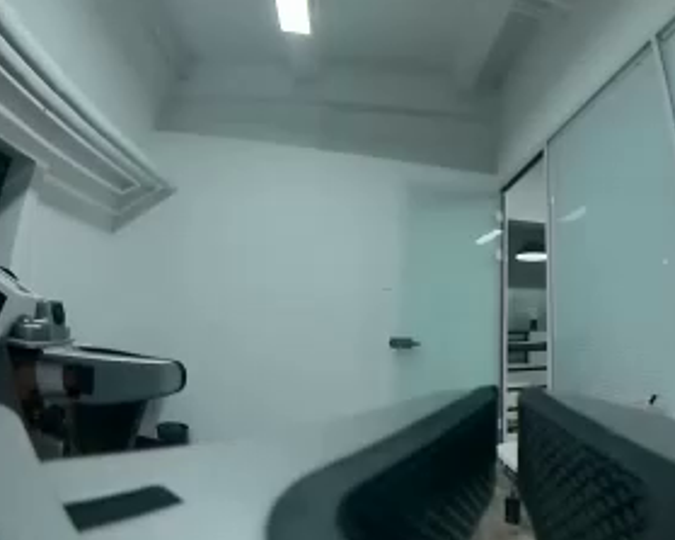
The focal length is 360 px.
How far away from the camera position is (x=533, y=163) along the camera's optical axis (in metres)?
2.331

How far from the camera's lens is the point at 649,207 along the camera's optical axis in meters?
1.047

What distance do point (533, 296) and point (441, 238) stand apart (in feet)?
3.120

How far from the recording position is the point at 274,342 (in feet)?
9.865

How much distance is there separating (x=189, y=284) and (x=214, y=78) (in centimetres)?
187.7

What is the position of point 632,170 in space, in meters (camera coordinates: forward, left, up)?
(1.146, -1.214, 0.407)

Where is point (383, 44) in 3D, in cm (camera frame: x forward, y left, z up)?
(295.4, -26.7, 198.7)

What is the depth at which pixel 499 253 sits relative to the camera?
289.2cm

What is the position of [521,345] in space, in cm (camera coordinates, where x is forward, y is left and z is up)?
(278.0, -146.0, -67.9)

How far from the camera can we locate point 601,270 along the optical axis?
139.6cm

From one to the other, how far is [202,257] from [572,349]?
9.097 ft

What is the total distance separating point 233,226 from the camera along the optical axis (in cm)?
317.1

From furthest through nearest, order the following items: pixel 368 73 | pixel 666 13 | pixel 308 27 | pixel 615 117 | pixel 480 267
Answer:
pixel 368 73 → pixel 480 267 → pixel 308 27 → pixel 615 117 → pixel 666 13

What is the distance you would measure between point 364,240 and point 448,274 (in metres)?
0.742

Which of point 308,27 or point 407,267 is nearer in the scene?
point 308,27

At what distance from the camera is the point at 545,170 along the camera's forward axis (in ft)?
6.743

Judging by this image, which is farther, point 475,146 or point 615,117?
point 475,146

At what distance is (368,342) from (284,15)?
2.341m

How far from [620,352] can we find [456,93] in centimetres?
290.2

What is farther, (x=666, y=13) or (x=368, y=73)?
(x=368, y=73)

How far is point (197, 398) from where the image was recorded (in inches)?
117.76

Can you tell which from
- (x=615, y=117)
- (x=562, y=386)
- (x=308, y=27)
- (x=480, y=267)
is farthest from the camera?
(x=480, y=267)

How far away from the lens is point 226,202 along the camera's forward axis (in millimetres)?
3208
